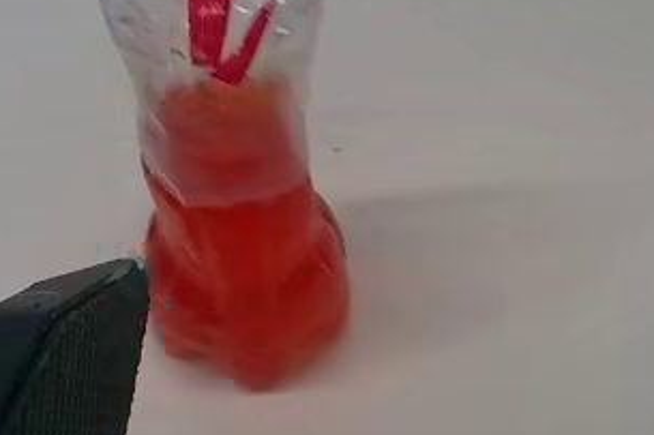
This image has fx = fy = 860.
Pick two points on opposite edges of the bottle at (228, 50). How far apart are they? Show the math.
Physical size: about 4.1 cm
Edges: (123, 59), (311, 43)
Apparent size = sqrt((311 - 123)^2 + (59 - 43)^2) = 189 px
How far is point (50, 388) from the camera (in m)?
0.072
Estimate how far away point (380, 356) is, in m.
0.243
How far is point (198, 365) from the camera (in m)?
0.243
